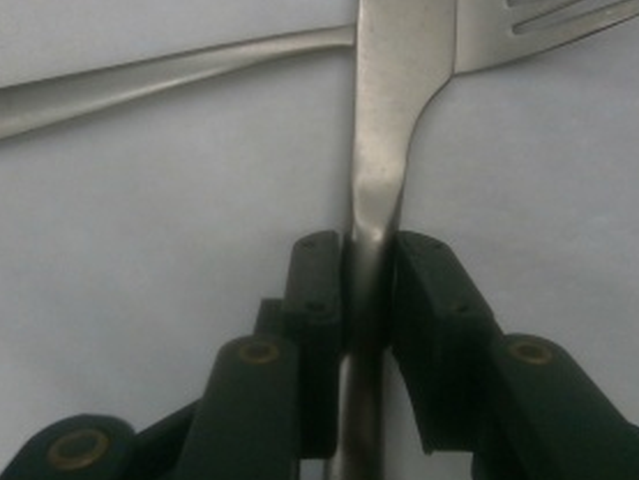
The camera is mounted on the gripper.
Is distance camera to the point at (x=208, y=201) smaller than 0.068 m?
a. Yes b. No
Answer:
b.
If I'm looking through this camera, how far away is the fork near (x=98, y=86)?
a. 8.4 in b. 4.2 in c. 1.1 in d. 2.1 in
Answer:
b.
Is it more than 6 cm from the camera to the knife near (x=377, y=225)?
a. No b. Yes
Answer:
b.
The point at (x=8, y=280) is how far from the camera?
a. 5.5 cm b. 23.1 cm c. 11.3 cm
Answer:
c.
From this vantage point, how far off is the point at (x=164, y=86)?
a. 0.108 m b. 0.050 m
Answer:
a.
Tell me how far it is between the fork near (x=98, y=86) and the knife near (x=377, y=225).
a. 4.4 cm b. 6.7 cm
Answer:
b.
